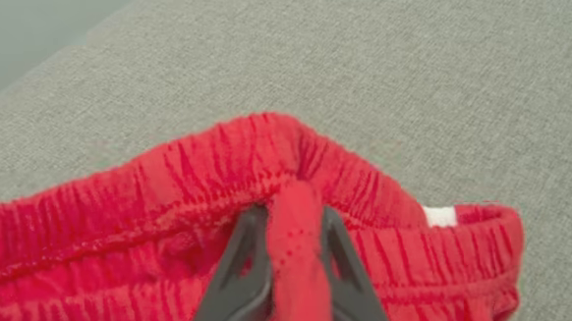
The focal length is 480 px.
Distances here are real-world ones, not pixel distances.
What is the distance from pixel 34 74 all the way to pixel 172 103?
11.7 centimetres

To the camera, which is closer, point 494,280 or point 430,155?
point 494,280

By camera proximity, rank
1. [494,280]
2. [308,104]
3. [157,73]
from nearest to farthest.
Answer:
[494,280] < [308,104] < [157,73]

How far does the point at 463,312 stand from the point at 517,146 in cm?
12.6

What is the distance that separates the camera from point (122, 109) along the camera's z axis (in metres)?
0.260

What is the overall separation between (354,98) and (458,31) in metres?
0.081

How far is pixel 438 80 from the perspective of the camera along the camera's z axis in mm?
251

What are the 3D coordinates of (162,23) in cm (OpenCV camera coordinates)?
(-8.2, -9.1, 32.4)

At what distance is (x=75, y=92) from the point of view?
28.0 cm

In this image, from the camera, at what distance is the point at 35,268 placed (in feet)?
0.420

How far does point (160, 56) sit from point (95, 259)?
18.8cm

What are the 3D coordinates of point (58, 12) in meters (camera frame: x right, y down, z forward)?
(-0.304, -0.198, 0.645)

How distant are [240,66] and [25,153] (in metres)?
0.124

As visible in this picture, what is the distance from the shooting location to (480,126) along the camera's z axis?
0.746 feet

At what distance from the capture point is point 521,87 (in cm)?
24.3

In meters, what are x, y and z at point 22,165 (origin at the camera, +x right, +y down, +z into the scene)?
(-0.135, 0.002, 0.241)

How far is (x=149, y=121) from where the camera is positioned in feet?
0.816

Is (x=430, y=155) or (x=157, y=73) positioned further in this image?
(x=157, y=73)

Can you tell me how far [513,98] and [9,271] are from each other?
226 millimetres

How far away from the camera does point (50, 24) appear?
64.4 centimetres

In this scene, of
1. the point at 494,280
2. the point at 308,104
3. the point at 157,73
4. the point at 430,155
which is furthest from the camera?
the point at 157,73

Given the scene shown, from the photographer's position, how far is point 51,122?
0.263 meters
